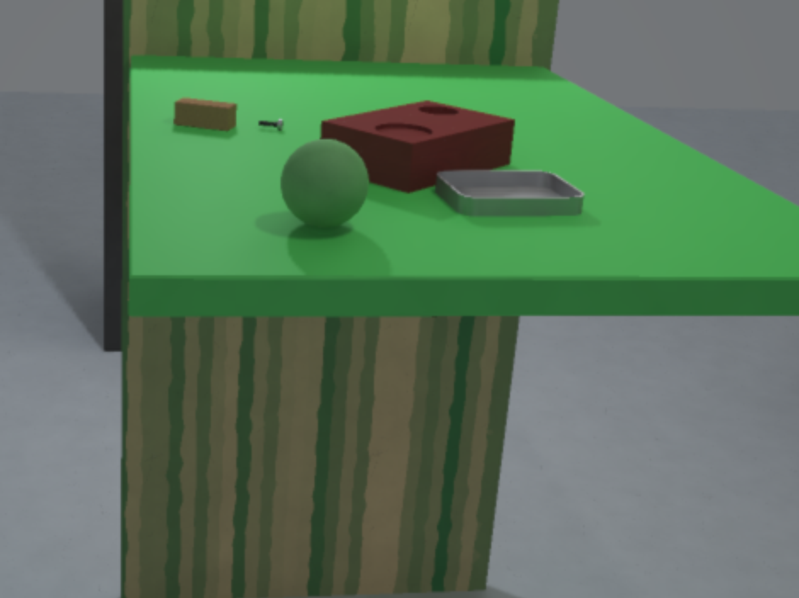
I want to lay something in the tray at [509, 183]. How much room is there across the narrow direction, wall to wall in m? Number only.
0.077
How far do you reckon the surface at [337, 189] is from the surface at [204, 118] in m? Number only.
0.354
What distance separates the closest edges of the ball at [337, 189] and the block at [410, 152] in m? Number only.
0.093
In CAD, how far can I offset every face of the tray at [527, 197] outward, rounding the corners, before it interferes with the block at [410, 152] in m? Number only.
0.008
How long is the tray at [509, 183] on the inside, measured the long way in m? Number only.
0.104
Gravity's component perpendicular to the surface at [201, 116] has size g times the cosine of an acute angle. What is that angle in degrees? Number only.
90
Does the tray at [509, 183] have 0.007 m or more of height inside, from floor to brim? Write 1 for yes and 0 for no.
1
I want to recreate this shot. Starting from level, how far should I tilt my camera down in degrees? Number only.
21
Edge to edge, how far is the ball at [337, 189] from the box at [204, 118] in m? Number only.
0.272
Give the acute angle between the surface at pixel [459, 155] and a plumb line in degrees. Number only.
0
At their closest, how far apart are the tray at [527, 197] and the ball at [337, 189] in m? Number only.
0.090
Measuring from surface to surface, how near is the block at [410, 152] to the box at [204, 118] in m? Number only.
0.148
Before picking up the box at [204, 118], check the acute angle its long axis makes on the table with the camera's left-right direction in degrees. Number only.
12
